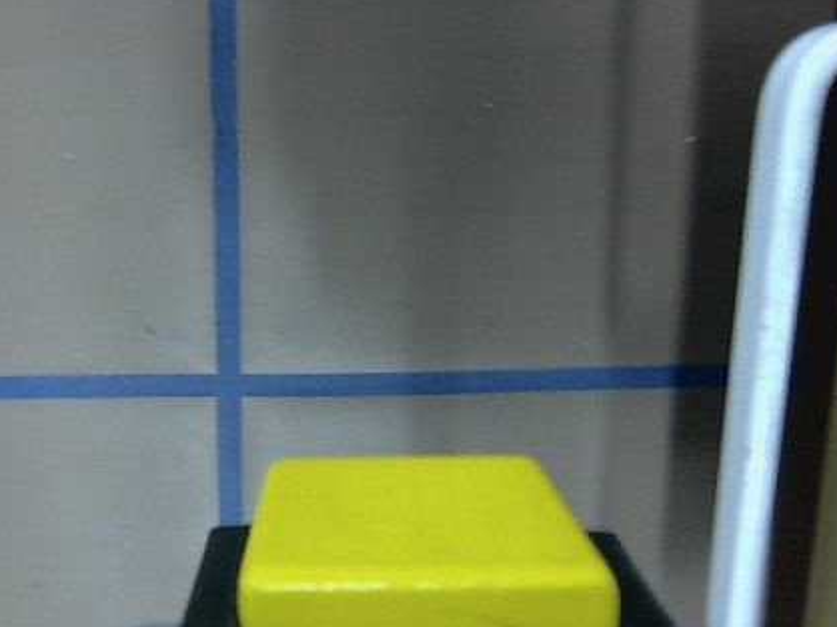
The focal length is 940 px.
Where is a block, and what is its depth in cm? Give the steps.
Position in the image: (429, 601)
Edge pixels: (239, 608), (617, 608)
Apparent size = 617 - 239 = 378 px
Real size ≈ 5.1 cm
Distance from the camera = focal length · real size / apparent size = 940 · 5.1 / 378 = 12.7 cm
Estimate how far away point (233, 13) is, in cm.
35.3
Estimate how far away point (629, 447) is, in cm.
39.9
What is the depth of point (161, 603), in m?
0.41
